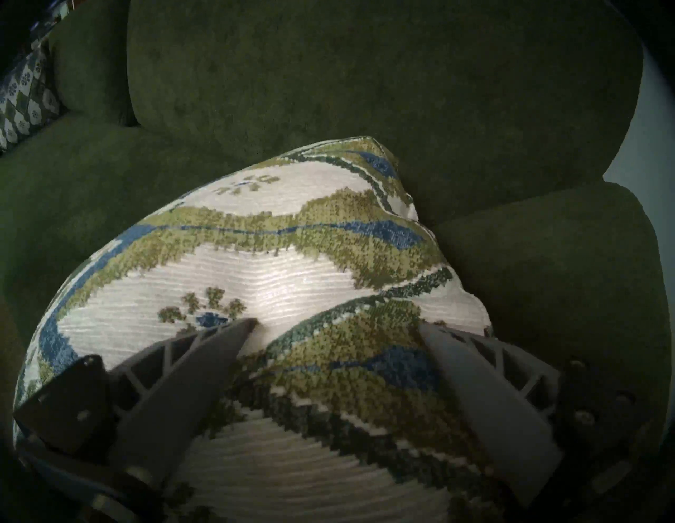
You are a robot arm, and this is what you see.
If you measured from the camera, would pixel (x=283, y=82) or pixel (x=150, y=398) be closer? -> pixel (x=150, y=398)
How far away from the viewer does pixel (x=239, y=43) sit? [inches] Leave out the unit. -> 13.8
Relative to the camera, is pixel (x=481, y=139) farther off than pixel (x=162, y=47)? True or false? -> False
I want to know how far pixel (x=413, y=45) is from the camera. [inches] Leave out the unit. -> 10.4
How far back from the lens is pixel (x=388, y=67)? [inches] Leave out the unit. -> 11.4
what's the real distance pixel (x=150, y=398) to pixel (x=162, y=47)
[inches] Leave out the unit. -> 25.6
